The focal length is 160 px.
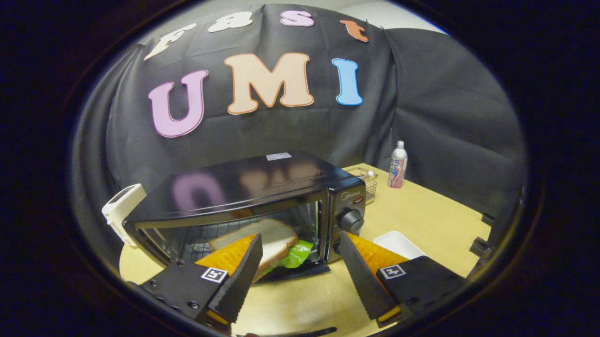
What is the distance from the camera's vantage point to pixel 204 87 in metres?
0.433

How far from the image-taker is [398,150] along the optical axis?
1.515 ft

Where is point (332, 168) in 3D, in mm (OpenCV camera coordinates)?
(48, -1, 225)

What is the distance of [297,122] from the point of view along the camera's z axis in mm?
621

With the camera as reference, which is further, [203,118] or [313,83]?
[313,83]

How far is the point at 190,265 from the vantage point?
0.192 feet

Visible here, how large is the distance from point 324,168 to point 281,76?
53.3 centimetres

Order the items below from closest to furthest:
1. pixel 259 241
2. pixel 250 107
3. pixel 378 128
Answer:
pixel 259 241 < pixel 250 107 < pixel 378 128

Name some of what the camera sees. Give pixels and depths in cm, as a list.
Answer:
- pale wooden tabletop [422, 210]: 33.3 cm
- white tray [399, 241]: 22.1 cm
- bottle [399, 164]: 46.0 cm
- toaster oven [246, 196]: 15.4 cm
- sandwich [270, 237]: 18.6 cm
- control knob [350, 219]: 16.8 cm

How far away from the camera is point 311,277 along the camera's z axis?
7.84 inches

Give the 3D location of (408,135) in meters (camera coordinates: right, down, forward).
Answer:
(0.683, -0.247, 0.795)

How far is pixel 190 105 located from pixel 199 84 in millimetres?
102

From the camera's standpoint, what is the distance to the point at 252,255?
102 mm

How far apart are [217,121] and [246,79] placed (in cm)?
21.8

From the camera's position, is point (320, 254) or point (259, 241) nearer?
point (259, 241)

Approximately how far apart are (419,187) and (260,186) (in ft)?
1.860

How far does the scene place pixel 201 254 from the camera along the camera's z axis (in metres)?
0.198

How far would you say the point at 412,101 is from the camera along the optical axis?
0.686 meters
